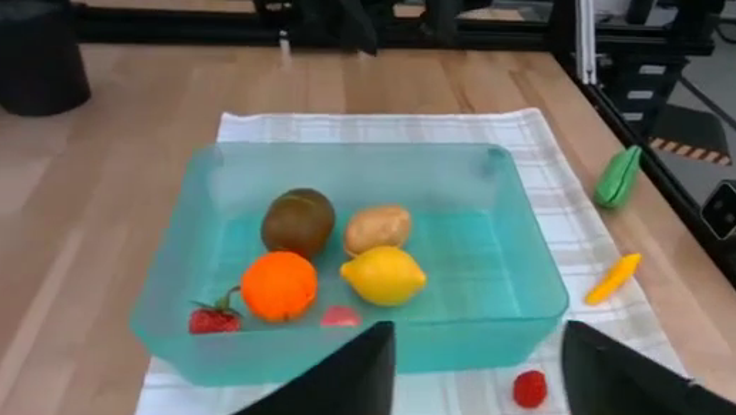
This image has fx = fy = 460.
lens-to-small strawberry located at (214, 318) distance - 30 centimeters.
the lemon forward separation from the jaw tips along the tool axis - 21 centimeters.
gripper lateral delta to the lemon - Left: 5 centimeters.
the kiwi horizontal side vs hand - Left.
